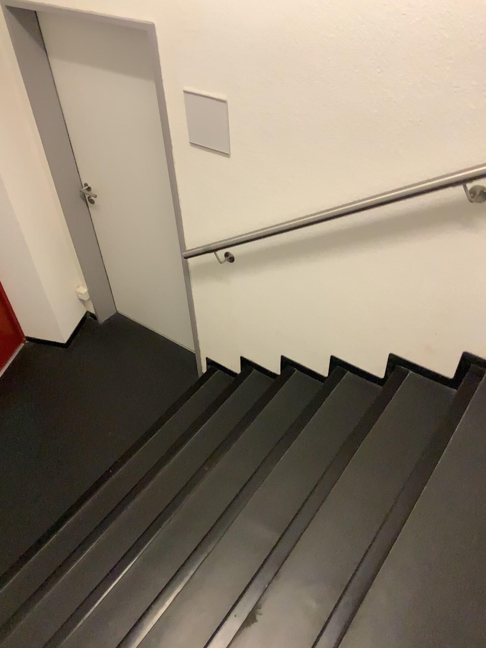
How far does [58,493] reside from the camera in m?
2.80

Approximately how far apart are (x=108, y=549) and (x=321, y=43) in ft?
6.67

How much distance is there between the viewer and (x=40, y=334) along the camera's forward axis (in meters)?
3.60

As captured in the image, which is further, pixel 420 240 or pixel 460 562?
pixel 420 240

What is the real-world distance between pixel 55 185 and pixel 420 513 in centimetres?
260

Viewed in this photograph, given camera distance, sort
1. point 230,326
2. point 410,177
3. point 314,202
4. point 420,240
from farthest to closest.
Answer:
point 230,326 → point 314,202 → point 420,240 → point 410,177

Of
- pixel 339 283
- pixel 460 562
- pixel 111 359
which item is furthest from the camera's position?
pixel 111 359

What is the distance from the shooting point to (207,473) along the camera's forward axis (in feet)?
7.72

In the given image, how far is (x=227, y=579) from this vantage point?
181 cm

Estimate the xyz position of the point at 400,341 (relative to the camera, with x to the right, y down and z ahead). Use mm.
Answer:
(648, 101, 2203)

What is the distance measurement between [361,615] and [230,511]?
2.26 feet

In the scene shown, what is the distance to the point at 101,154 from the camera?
2930mm

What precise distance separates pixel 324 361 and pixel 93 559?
1.32 meters

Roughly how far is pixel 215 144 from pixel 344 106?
0.63m

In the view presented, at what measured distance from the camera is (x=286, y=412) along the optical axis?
2.51 metres

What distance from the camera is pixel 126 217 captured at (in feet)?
10.2

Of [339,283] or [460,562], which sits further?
[339,283]

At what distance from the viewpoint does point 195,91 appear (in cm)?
208

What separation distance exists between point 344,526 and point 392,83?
1403mm

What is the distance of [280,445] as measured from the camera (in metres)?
2.30

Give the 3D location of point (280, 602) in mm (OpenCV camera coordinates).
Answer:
(118, 859, 1618)

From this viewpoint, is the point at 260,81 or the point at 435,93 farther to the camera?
the point at 260,81

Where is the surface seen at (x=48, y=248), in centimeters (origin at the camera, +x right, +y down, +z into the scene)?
(-117, -42, 323)
